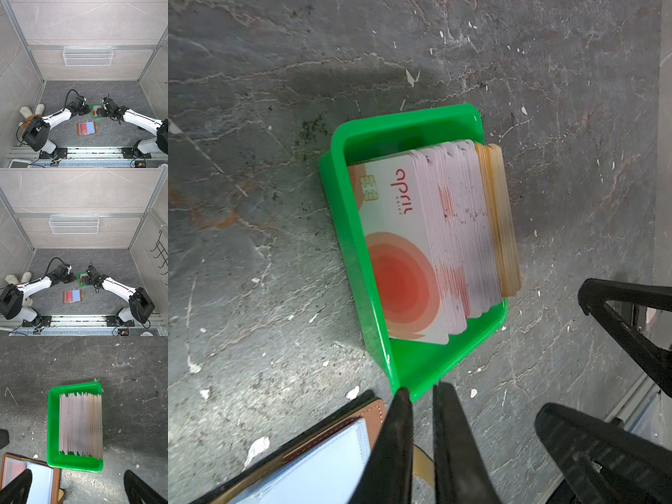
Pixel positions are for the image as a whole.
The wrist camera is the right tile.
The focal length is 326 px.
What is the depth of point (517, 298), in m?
0.295
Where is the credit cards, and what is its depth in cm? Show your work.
Position in the image: (414, 258)
Edge pixels: (421, 148), (466, 327)
Apparent span = √((466 − 421)² + (327 − 148)²) = 185 px
Actual span ≈ 8.9 cm
Depth = focal length × actual span ÷ apparent span = 326 × 8.9 ÷ 185 = 15.7 cm
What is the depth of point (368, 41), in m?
0.185
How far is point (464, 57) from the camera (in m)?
0.235
